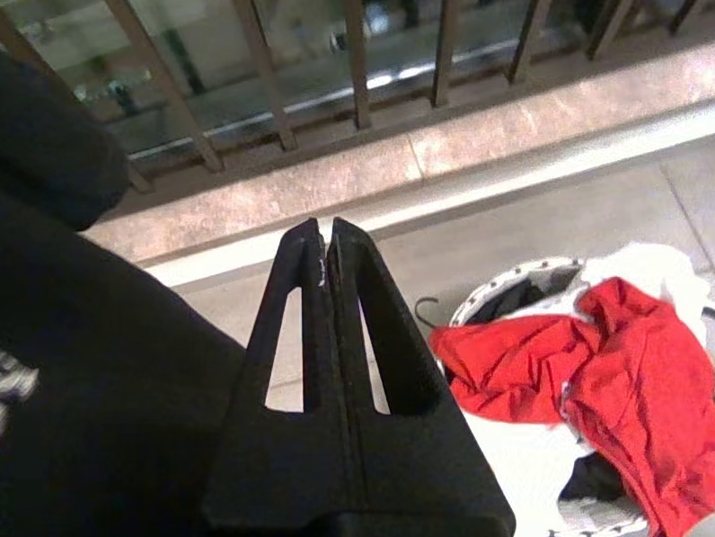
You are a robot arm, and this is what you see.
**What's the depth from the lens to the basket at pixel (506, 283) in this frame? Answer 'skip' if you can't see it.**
It's about 92.4 centimetres away.

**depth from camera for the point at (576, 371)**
About 82.6 centimetres from the camera.

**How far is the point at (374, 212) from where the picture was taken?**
118.7 centimetres from the camera.

